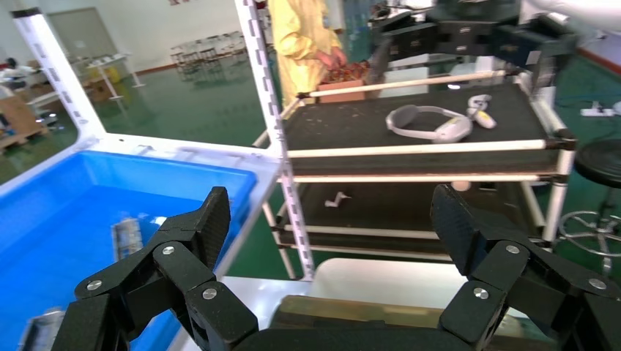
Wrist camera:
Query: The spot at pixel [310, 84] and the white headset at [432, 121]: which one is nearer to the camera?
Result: the white headset at [432, 121]
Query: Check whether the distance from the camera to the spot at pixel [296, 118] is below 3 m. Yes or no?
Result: yes
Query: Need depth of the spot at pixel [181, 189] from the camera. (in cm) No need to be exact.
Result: roughly 56 cm
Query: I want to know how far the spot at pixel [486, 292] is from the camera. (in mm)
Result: roughly 84 mm
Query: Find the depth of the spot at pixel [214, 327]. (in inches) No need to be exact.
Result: roughly 3 in
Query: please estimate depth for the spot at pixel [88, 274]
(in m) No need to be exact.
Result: roughly 0.43 m
